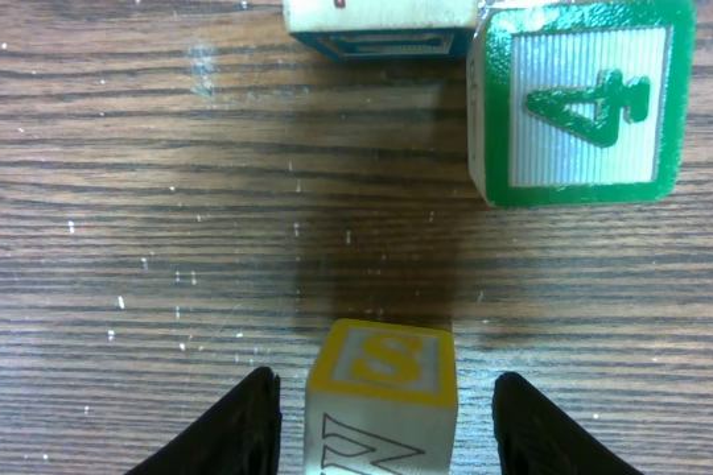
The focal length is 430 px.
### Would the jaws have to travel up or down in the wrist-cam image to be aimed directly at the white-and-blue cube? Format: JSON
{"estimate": "up"}

